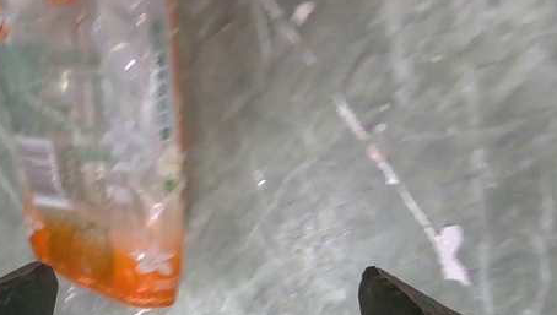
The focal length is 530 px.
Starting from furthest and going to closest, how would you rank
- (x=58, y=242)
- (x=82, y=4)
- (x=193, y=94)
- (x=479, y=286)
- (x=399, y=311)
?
1. (x=479, y=286)
2. (x=193, y=94)
3. (x=58, y=242)
4. (x=82, y=4)
5. (x=399, y=311)

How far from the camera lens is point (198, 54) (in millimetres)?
233

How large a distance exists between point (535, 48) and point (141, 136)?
6.61 inches

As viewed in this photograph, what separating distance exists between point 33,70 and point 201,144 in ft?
0.263

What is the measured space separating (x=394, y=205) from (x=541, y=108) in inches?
2.93

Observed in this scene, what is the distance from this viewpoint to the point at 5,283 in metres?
0.114

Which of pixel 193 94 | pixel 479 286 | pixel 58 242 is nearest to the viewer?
pixel 58 242

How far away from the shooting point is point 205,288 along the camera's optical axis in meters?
0.261

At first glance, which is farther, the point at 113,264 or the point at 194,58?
the point at 194,58

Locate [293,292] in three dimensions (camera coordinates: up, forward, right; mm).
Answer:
(-68, 262, 7)

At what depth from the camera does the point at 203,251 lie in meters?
0.255

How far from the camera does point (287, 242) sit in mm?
256

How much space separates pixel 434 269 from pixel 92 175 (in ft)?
0.548

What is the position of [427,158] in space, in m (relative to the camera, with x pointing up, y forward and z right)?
(-0.001, 0.248, 0.067)

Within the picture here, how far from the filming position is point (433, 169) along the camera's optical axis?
0.818 ft

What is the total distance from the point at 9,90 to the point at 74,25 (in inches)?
1.32

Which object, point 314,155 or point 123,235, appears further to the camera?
point 314,155

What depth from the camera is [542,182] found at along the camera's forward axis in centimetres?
25.2

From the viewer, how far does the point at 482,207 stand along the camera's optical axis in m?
0.255

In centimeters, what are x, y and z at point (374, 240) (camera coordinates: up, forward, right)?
(-4.0, 25.7, 4.6)

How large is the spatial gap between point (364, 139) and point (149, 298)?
0.118 metres

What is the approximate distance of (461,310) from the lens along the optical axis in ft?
0.878
